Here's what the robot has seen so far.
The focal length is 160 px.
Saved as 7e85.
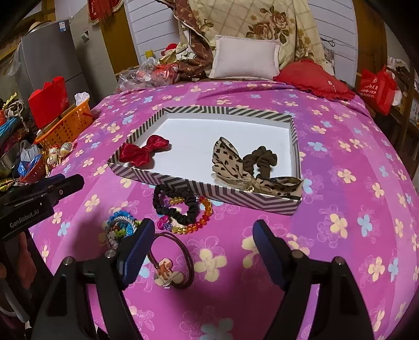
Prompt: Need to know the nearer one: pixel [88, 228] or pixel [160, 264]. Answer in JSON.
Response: {"answer": "pixel [160, 264]"}

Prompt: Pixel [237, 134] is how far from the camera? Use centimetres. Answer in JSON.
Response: {"answer_cm": 31.6}

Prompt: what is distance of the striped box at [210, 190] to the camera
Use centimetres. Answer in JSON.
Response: {"answer_cm": 20.2}

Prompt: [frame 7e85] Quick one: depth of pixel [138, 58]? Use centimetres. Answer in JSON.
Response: {"answer_cm": 100.0}

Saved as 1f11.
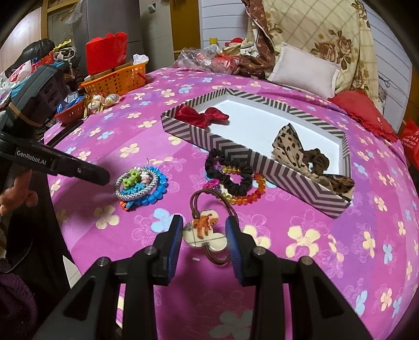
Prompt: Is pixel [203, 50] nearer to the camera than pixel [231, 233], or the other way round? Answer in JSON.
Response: {"answer": "pixel [231, 233]"}

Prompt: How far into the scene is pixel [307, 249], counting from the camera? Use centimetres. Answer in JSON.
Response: {"answer_cm": 13.2}

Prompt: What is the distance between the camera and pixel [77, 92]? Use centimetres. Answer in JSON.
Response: {"answer_cm": 42.9}

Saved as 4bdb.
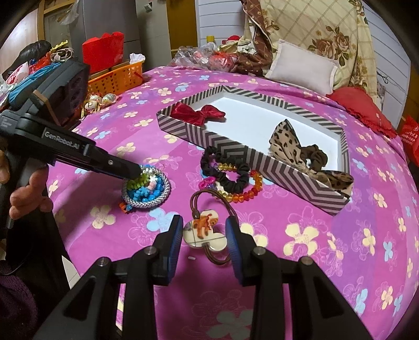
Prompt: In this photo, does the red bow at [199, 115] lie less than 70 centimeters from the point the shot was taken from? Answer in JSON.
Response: {"answer": true}

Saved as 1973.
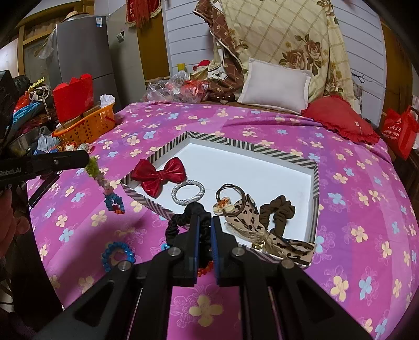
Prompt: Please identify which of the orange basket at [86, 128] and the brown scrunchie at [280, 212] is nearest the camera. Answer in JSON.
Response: {"answer": "brown scrunchie"}

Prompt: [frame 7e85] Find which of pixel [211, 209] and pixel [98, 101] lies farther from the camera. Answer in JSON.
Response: {"answer": "pixel [98, 101]"}

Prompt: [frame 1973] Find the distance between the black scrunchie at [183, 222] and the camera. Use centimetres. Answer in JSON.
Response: {"answer_cm": 13.8}

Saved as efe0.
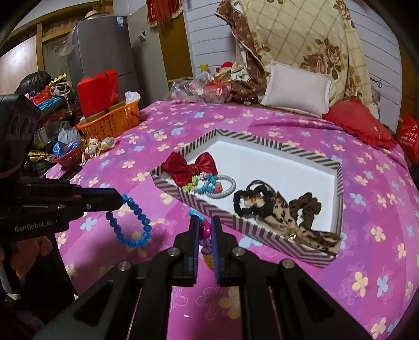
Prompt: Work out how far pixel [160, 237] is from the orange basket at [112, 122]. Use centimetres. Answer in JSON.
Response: {"answer_cm": 57.7}

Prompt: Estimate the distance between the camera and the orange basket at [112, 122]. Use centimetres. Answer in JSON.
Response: {"answer_cm": 57.4}

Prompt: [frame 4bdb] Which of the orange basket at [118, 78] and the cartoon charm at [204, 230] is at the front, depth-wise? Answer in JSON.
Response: {"answer": "cartoon charm"}

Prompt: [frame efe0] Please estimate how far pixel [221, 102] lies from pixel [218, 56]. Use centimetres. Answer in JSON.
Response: {"answer_cm": 49.7}

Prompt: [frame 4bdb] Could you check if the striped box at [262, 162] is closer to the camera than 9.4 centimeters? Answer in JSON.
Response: {"answer": false}

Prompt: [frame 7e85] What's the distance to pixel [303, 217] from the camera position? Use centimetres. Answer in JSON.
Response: {"answer_cm": 17.8}

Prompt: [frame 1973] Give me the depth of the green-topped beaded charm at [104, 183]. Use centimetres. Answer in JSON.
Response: {"answer_cm": 16.5}

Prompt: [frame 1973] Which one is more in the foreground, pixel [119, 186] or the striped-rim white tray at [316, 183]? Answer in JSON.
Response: {"answer": "striped-rim white tray at [316, 183]"}

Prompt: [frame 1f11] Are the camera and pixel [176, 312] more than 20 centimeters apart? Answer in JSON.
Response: {"answer": false}

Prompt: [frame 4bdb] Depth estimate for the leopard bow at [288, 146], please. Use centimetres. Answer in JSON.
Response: {"answer_cm": 19.1}

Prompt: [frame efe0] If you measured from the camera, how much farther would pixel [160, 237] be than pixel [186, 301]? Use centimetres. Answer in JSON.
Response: {"answer_cm": 7.8}

